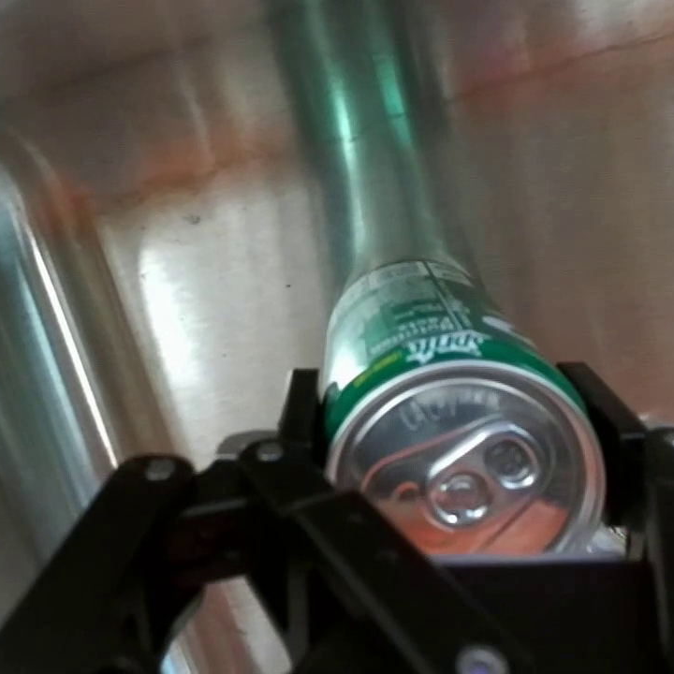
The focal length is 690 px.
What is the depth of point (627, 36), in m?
0.212
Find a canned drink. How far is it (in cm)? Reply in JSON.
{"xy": [465, 447], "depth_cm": 13.1}
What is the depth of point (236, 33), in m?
0.210
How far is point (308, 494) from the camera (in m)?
0.107
